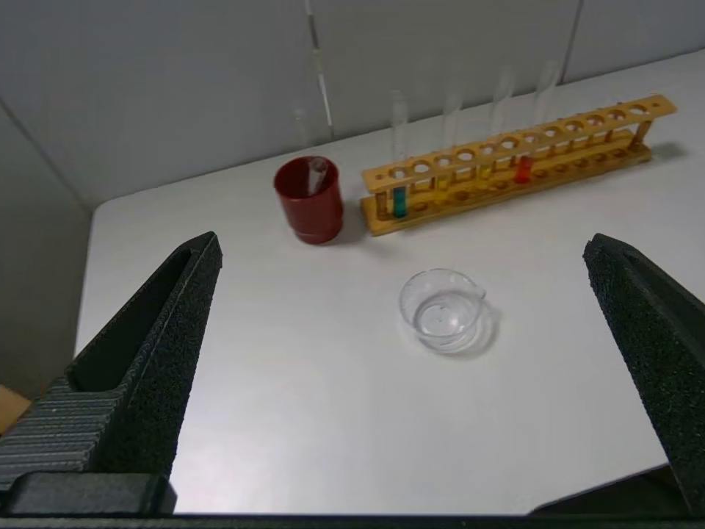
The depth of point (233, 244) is 64.5 centimeters.
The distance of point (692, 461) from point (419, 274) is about 45.4 centimeters.
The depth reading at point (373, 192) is 55.7 centimeters.
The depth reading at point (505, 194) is 62.7 centimeters.
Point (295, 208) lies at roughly 57.7 centimeters from the camera.
